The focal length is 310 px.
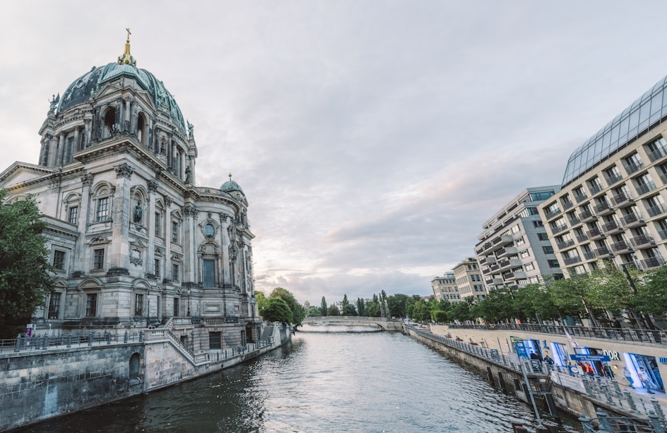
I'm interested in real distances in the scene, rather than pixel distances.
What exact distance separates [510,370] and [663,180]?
27204 millimetres

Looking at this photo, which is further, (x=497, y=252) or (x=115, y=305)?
(x=497, y=252)

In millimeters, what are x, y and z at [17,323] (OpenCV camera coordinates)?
(-23652, 8000, 23438)

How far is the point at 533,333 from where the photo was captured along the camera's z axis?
114ft

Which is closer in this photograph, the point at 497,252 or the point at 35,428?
the point at 35,428

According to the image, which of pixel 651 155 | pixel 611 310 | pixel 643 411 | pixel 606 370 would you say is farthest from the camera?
pixel 651 155

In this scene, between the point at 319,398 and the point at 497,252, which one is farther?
the point at 497,252

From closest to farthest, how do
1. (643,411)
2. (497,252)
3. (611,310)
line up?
(643,411) → (611,310) → (497,252)

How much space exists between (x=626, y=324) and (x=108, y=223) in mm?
59769

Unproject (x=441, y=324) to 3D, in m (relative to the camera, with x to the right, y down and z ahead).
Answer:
(26.58, 26.58, 77.38)

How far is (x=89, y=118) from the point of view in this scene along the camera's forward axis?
4447 cm

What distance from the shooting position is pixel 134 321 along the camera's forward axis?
31266 mm

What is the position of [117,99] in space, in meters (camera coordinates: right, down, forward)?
(-27.95, -15.16, 40.62)

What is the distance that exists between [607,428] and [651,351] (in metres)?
12.0

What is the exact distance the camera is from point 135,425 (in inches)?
719

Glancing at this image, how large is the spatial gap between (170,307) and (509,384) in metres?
37.7

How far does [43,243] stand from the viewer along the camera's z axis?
2392 cm

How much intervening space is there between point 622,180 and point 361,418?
42.0m

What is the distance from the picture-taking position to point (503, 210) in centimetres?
7638

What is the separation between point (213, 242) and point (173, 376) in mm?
23869

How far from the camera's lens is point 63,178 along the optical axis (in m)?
39.4

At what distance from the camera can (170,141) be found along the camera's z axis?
54469 millimetres

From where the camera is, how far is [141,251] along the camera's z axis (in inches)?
1387
